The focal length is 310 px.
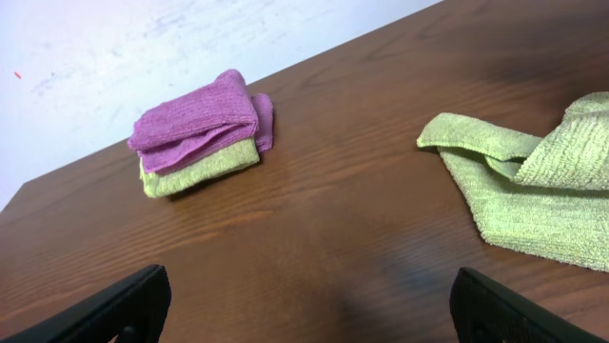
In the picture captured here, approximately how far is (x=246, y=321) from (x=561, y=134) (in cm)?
26.6

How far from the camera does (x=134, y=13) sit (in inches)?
19.86

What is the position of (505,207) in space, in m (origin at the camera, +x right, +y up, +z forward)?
(0.158, -0.028, 0.245)

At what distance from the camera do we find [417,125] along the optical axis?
0.352m

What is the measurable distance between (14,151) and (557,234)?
2.751 feet

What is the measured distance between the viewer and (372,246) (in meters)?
0.261

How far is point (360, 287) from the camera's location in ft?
0.786

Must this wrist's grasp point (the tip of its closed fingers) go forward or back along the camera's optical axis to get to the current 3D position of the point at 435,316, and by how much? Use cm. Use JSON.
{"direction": "forward", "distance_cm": 11.2}

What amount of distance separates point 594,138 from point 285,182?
10.42 inches

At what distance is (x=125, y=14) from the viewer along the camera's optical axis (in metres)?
0.503

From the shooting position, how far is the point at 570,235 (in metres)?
0.215

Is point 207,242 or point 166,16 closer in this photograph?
point 207,242

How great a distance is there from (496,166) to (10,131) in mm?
779

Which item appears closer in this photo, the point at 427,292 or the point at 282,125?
the point at 427,292

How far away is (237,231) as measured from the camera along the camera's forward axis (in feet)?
1.076

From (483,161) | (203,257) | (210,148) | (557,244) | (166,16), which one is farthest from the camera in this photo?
(166,16)

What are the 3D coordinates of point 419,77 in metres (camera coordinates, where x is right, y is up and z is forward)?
(0.152, 0.128, 0.419)

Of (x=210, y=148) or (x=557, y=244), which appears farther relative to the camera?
(x=210, y=148)

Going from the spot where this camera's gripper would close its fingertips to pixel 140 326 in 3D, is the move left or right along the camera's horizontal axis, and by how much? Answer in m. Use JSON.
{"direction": "left", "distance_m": 0.044}

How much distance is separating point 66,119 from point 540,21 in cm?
79.6

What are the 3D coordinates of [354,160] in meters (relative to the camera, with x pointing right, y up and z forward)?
(0.052, 0.013, 0.345)

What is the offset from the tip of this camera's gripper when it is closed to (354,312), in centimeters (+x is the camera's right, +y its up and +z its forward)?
(3.6, -7.0, 13.2)

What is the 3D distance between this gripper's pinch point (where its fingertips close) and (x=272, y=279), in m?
0.188

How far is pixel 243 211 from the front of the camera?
346mm

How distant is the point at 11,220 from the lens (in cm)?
53.2

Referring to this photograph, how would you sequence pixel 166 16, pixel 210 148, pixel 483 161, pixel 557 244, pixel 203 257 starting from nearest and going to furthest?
pixel 557 244 < pixel 483 161 < pixel 203 257 < pixel 210 148 < pixel 166 16

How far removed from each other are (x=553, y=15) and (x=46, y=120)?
0.846 m
